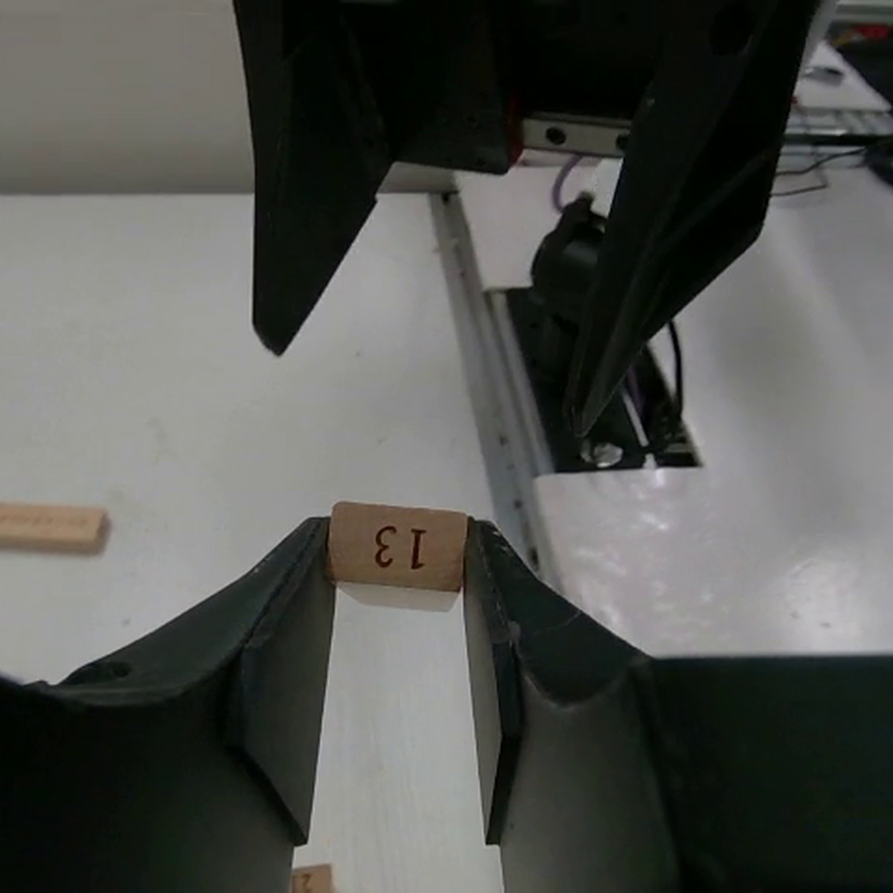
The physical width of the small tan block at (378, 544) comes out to 1.4cm.
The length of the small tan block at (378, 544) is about 2.4cm.
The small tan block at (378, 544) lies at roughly 13.1cm from the camera.
